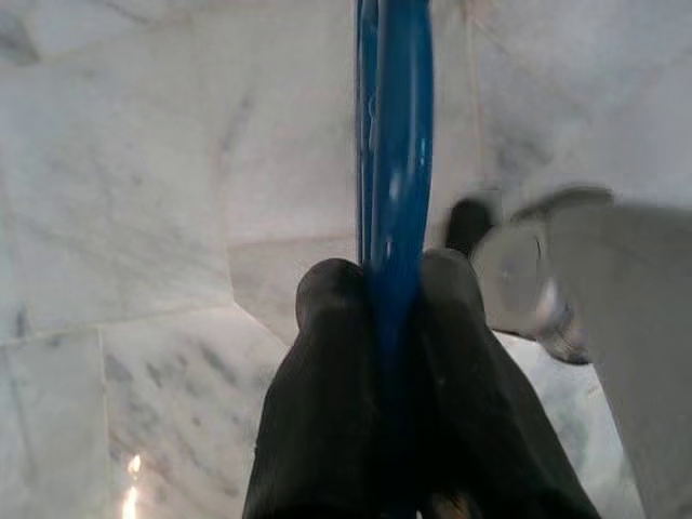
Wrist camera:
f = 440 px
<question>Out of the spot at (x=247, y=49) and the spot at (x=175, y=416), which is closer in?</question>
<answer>The spot at (x=247, y=49)</answer>
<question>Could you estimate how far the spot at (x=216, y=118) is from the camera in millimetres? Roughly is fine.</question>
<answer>618 mm</answer>
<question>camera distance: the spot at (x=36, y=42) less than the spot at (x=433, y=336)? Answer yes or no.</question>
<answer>No</answer>
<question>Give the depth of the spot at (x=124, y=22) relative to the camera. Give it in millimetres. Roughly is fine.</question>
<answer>604 mm</answer>
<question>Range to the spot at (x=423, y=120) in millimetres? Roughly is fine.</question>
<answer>67 mm</answer>
